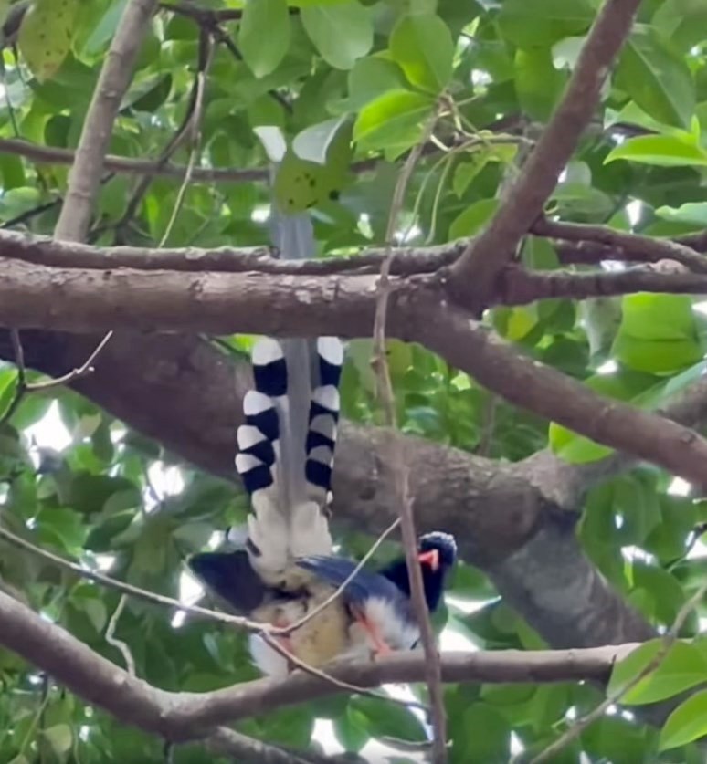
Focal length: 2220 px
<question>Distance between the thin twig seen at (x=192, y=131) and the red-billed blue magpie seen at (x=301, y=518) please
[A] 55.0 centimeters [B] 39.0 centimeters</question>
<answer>[B] 39.0 centimeters</answer>
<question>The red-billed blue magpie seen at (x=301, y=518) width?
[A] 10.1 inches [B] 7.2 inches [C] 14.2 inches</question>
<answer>[A] 10.1 inches</answer>
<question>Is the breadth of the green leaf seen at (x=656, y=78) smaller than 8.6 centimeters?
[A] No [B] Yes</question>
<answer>[B] Yes</answer>
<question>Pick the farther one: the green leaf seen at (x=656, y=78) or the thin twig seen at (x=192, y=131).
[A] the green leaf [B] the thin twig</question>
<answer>[B] the thin twig</answer>
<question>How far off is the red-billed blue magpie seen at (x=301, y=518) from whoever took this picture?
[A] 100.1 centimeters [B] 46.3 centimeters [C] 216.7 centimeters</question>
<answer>[C] 216.7 centimeters</answer>
